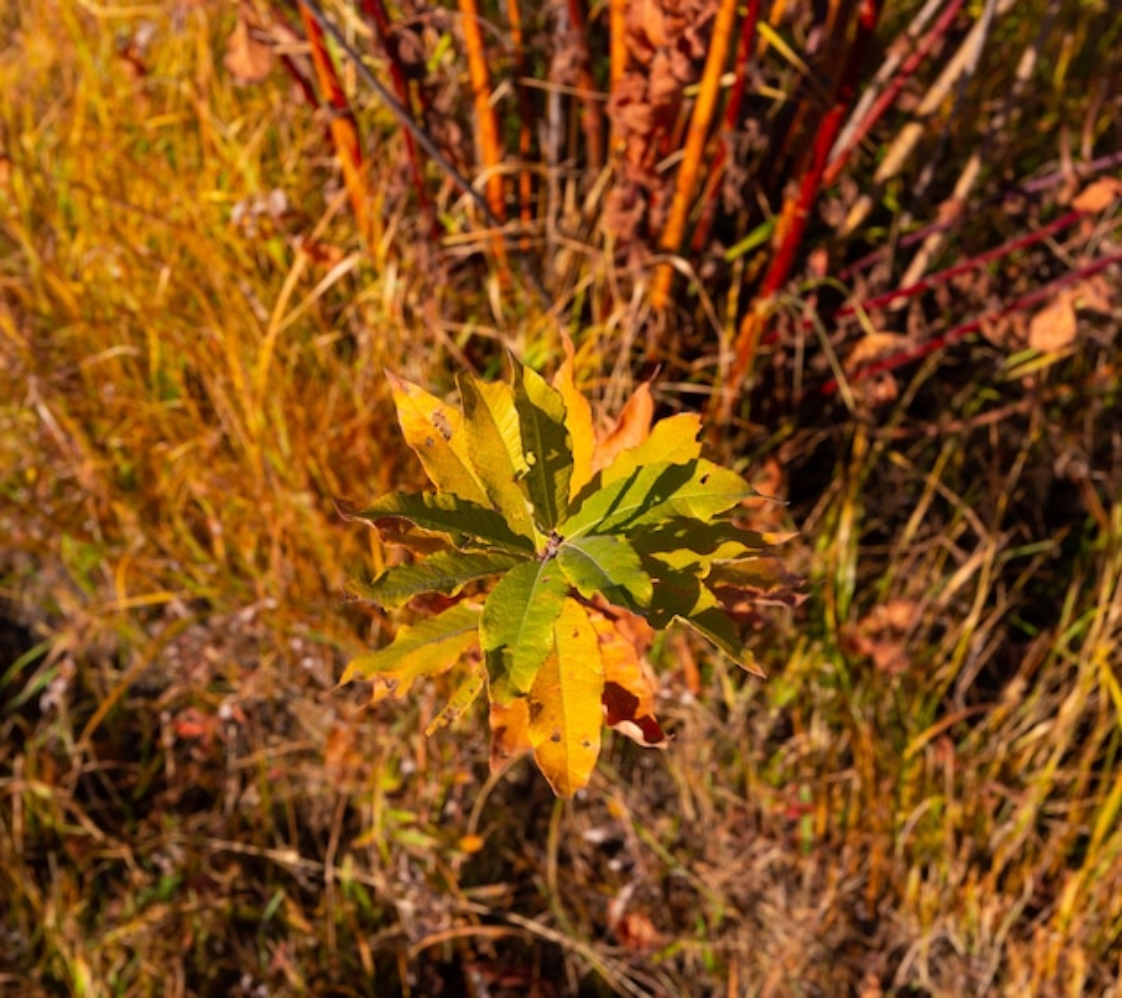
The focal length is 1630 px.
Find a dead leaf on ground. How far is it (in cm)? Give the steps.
Position in the image: (1065, 316)
Endpoints: (1031, 346), (1106, 282)
Apparent size = √((1106 - 1031)² + (346 - 282)²) = 99 px
True size ≈ 5.1 cm
Distance = focal length · true size / apparent size = 1630 · 5.1 / 99 = 84.0 cm
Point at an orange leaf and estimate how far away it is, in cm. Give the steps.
Position in the image: (628, 683)
Endpoints: (612, 620), (644, 746)
Apparent size = √((644 - 612)² + (746 - 620)²) = 130 px
True size ≈ 4.8 cm
Distance = focal length · true size / apparent size = 1630 · 4.8 / 130 = 60.2 cm
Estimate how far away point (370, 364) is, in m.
0.985
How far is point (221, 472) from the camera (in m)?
0.988
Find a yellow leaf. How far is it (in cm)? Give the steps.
Position in the image: (569, 703)
Endpoints: (561, 796), (576, 602)
Apparent size = √((576 - 561)² + (796 - 602)²) = 195 px
True size ≈ 6.6 cm
Distance = focal length · true size / apparent size = 1630 · 6.6 / 195 = 55.2 cm
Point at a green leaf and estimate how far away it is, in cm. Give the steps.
Position in the image: (441, 518)
Endpoints: (336, 500), (533, 542)
Apparent size = √((533 - 336)² + (542 - 500)²) = 201 px
True size ≈ 7.1 cm
Distance = focal length · true size / apparent size = 1630 · 7.1 / 201 = 57.6 cm
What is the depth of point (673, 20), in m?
0.766
